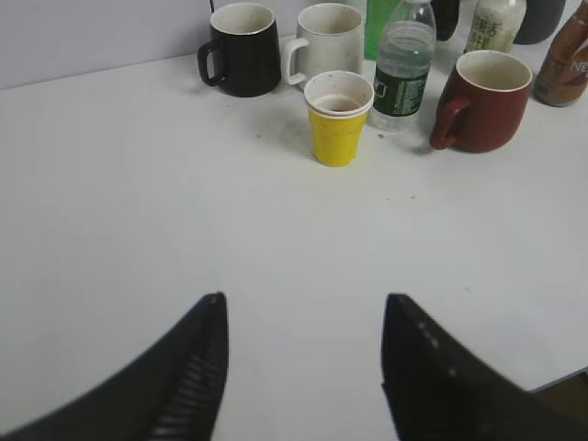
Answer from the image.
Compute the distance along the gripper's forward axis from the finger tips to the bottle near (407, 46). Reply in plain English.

Still 39.4cm.

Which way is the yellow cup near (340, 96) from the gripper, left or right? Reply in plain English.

That's right.

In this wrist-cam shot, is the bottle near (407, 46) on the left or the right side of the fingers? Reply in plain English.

Right, no doubt.

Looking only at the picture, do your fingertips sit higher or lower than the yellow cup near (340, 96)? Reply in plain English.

In the picture, the fingertips appear lower than the yellow cup near (340, 96).

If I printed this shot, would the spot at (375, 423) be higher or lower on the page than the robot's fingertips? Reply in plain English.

The spot at (375, 423) is lower in the shot.

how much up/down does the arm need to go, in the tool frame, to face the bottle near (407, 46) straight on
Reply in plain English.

Nudge it 5.7cm up.

